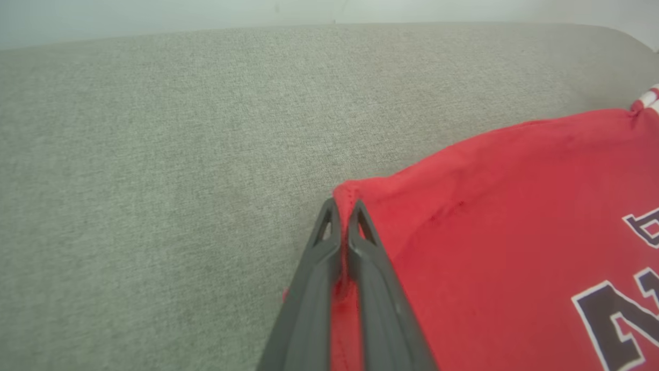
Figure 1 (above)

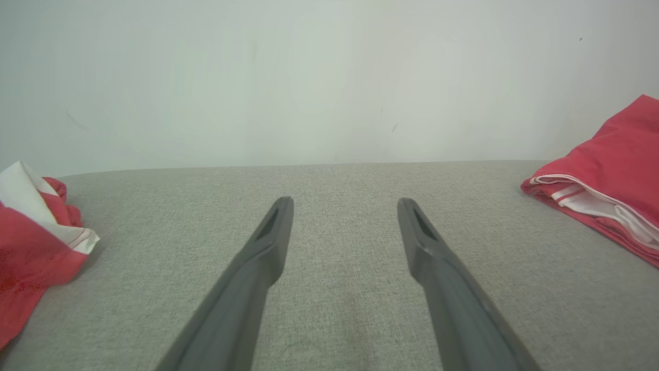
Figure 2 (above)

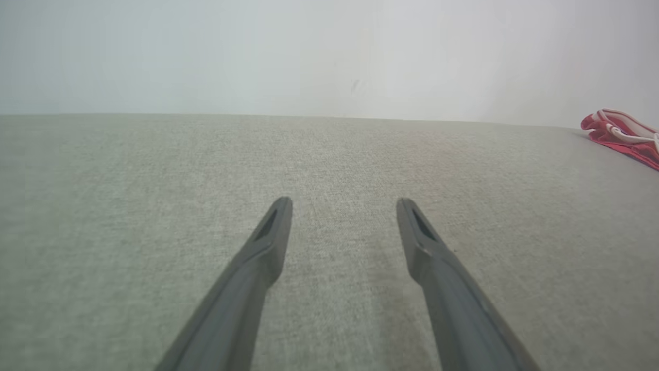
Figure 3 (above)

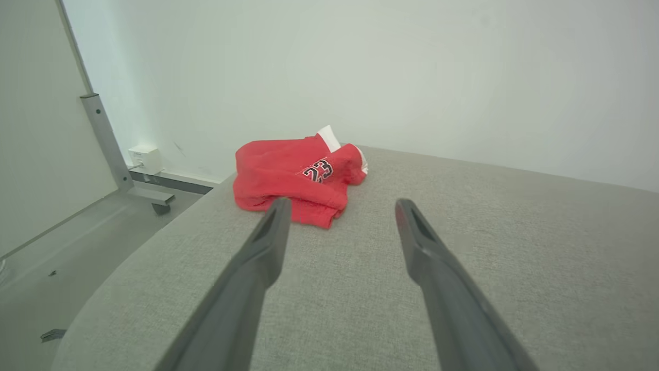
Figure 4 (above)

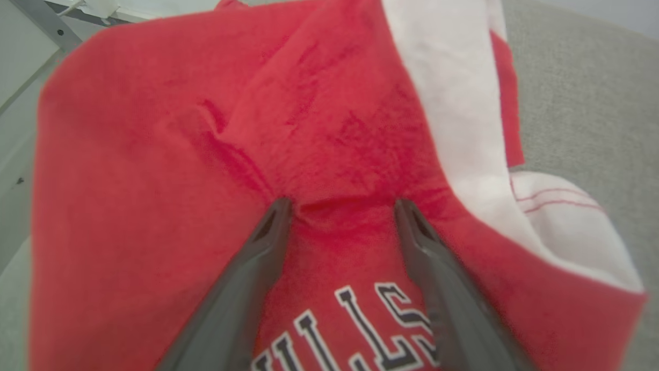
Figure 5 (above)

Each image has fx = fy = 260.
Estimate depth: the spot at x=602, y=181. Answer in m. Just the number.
0.092

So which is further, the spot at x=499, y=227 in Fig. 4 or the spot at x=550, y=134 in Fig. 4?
spot at x=550, y=134 in Fig. 4

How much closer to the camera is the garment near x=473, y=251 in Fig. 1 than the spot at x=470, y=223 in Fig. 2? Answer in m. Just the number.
0.102

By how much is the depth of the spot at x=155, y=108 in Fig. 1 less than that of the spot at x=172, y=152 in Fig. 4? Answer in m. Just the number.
0.778

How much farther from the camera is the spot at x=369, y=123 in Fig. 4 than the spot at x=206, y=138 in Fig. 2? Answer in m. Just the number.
0.199

